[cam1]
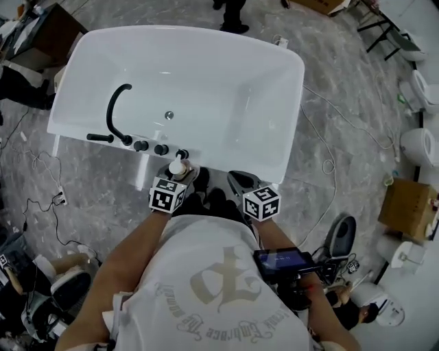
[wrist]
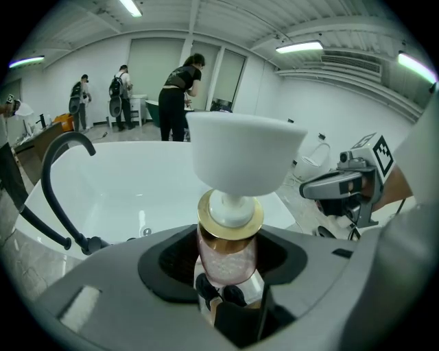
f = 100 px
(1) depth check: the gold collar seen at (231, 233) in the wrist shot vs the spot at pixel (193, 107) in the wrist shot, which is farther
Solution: The spot at pixel (193, 107) in the wrist shot.
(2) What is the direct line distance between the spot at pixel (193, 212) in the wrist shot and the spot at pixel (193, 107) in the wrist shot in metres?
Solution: About 3.23 m, straight-line.
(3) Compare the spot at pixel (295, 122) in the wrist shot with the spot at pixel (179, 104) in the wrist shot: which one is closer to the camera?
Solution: Going with the spot at pixel (179, 104) in the wrist shot.
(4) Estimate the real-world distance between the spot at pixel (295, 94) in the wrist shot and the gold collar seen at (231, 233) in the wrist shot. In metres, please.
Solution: I'd say 4.16 m.
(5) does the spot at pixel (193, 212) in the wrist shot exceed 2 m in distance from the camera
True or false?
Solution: False
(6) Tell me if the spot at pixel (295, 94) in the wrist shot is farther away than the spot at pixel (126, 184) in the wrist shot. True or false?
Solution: True
